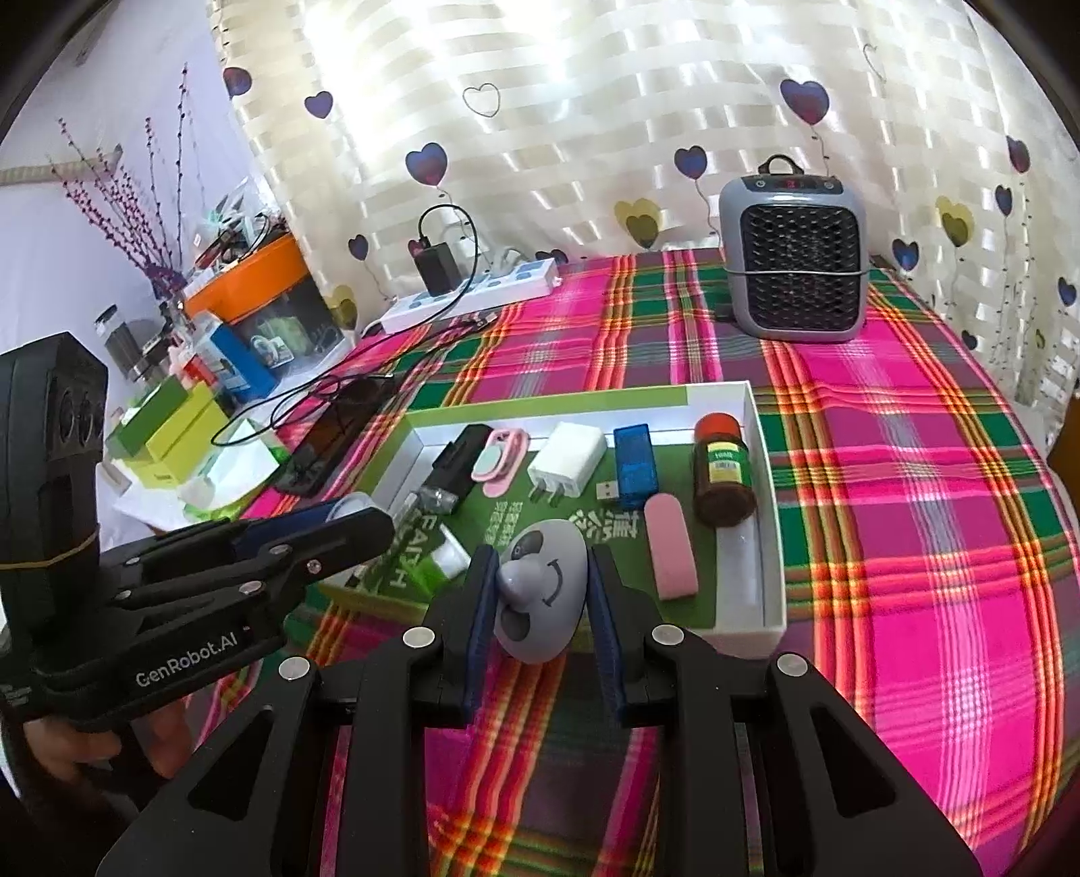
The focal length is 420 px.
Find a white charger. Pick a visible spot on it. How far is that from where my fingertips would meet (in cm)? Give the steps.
Where the fingertips would meet: at (540, 567), depth ≈ 12.9 cm
White charger: at (572, 455), depth ≈ 23.2 cm
Forward = object depth − fingertip depth = 23.2 − 12.9 = 10.3 cm
Right of the fingertips ≈ 1.8 cm
Down from the fingertips ≈ -3.5 cm
Straight-line distance = √(forward² + right² + down²) = √(10.3² + 1.8² + (-3.5)²) = 11.0 cm
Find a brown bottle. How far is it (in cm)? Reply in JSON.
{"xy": [725, 500], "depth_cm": 17.6}
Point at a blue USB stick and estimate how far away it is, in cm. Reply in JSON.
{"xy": [635, 464], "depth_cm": 21.9}
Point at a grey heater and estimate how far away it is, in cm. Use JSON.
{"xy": [793, 229], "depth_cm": 21.5}
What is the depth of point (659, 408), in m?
0.237
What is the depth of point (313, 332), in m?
0.565
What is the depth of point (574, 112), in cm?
37.5
